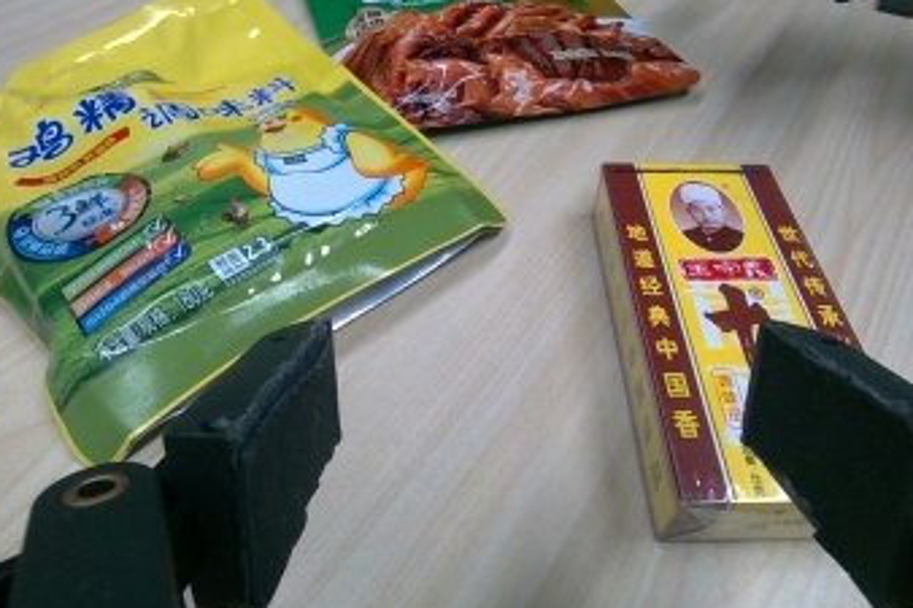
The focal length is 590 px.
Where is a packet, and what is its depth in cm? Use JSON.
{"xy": [195, 198], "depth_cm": 18.0}
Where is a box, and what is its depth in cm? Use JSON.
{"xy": [719, 274], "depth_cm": 16.8}
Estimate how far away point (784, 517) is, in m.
0.130
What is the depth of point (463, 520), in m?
0.146
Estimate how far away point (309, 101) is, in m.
0.225
